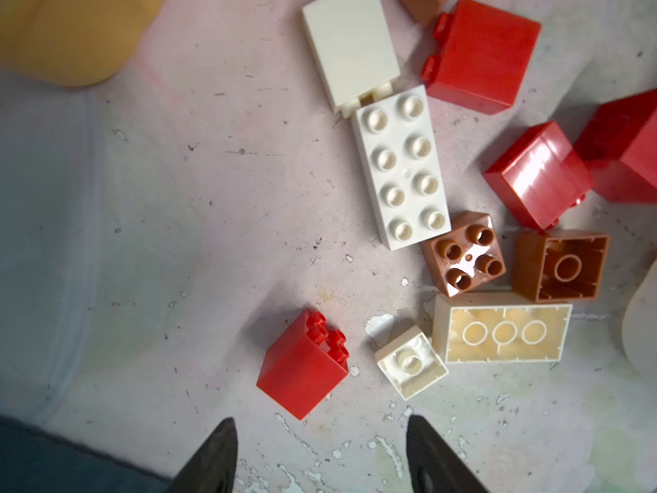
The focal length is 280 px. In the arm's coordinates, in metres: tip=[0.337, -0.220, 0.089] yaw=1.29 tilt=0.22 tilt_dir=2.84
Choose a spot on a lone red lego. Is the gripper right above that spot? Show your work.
Lone red lego: pixel (302, 371)
Where the gripper would land: (322, 343)
Error right in the image ≈ -0.011 m
Error up in the image ≈ -0.013 m
Image right, in the arm's axes = (cos(yaw), sin(yaw)) = (cos(1.29), sin(1.29)) = (0.277, 0.961)
Image up, in the arm's axes = (-sin(yaw), cos(yaw)) = (-0.961, 0.277)
Move = error right · image right + error up · image up = -0.011 · (0.277, 0.961) + (-0.013) · (-0.961, 0.277) = (0.009, -0.014) m
Target = tip + move = (0.337, -0.220) + (0.009, -0.014) = (0.346, -0.234) m
Distance to move = √(0.009² + (-0.014)²) = 0.017 m
Lined up (within 0.02 m)? 0.017 < 0.02, so yes
